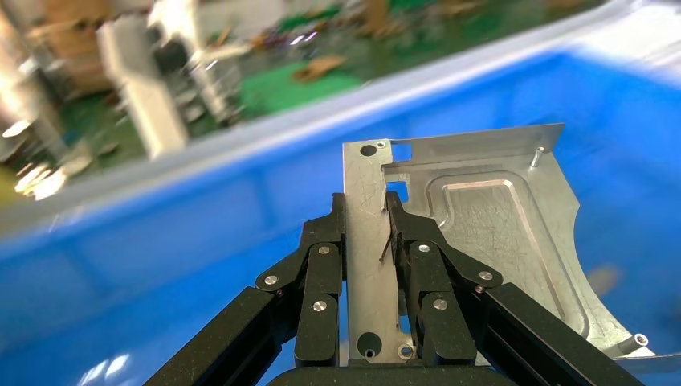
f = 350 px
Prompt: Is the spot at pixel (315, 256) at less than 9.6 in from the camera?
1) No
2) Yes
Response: 2

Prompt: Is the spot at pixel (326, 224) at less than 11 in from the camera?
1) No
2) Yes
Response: 2

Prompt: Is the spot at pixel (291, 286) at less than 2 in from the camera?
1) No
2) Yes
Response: 1

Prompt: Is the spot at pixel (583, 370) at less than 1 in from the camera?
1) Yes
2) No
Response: 2

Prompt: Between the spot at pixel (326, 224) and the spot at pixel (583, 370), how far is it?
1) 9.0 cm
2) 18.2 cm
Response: 1

